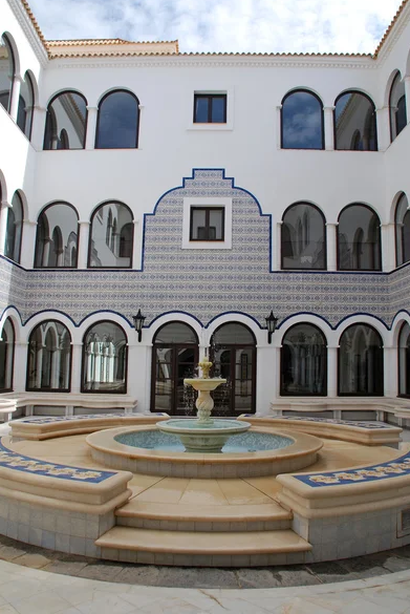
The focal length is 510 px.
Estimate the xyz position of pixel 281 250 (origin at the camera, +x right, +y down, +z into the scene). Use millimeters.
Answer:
(1965, -1453, 12990)

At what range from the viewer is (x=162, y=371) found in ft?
41.9

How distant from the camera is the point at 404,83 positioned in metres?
12.4

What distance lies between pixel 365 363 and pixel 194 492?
29.5 feet

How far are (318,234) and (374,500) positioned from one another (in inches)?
384

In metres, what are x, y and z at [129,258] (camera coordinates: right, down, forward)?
(-1.96, -1.26, 13.19)

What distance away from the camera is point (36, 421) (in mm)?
8090

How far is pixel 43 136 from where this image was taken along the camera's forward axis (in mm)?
13647

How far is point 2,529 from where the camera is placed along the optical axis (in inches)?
171

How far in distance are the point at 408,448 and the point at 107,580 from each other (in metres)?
4.04

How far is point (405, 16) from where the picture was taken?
11.7 m

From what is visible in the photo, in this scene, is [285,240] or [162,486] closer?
[162,486]

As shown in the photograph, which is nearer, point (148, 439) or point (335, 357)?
point (148, 439)

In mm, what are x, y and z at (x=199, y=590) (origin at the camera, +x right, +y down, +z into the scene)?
(-34, 1853, 3313)

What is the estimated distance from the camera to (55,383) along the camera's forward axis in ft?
42.6

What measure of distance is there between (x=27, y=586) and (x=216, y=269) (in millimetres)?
10038

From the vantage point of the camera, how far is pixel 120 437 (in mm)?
7274

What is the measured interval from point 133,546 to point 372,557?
73.9 inches

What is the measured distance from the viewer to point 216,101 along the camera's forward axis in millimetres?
13732

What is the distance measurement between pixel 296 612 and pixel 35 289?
37.4 ft

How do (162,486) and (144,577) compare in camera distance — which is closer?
(144,577)

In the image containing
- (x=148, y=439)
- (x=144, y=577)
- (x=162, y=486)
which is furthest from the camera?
(x=148, y=439)

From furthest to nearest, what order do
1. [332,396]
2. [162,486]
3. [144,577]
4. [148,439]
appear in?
[332,396] → [148,439] → [162,486] → [144,577]
